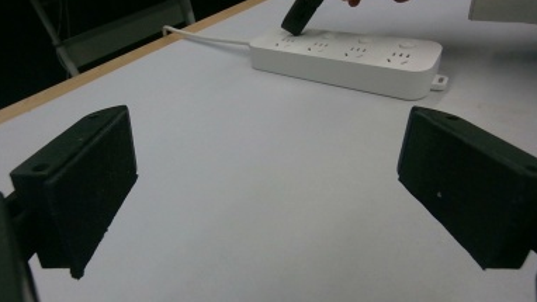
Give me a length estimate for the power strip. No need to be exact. Approximately 19 centimeters.
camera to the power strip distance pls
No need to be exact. Approximately 29 centimeters.
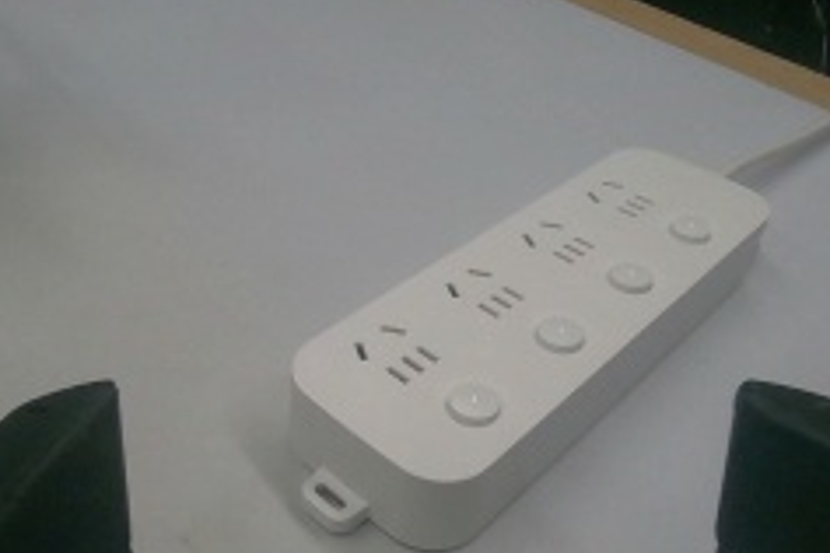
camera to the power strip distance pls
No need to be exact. Approximately 21 centimeters.
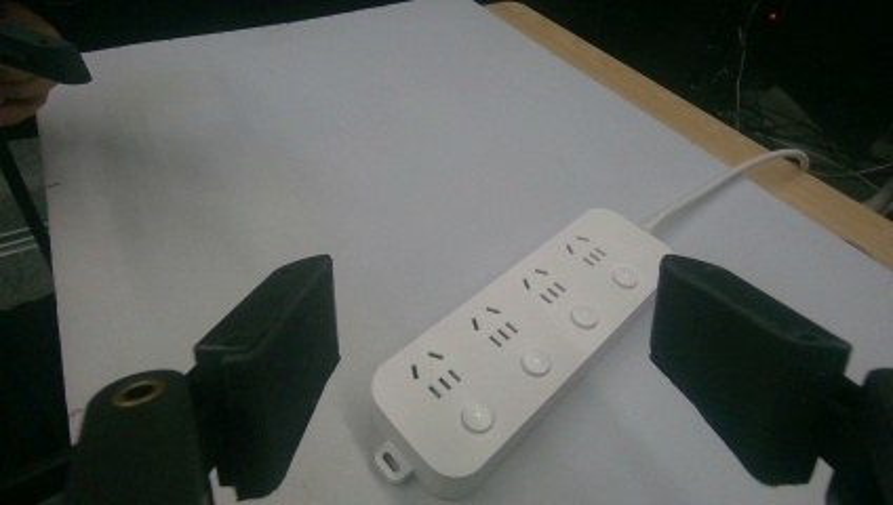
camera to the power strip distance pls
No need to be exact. Approximately 22 centimeters.
